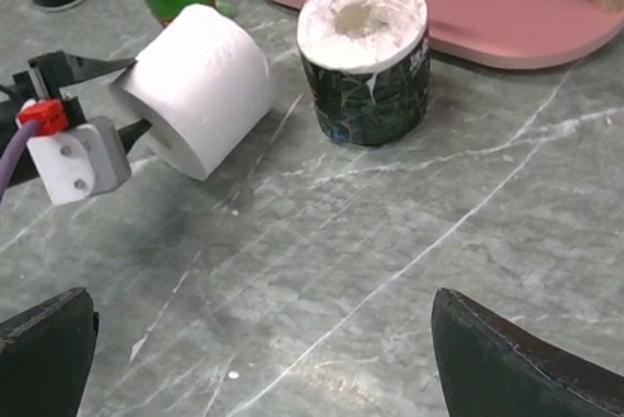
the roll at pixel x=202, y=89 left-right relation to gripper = left
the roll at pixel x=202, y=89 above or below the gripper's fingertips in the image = above
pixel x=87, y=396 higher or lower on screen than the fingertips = lower
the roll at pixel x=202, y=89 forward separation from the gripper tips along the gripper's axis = 302 millimeters
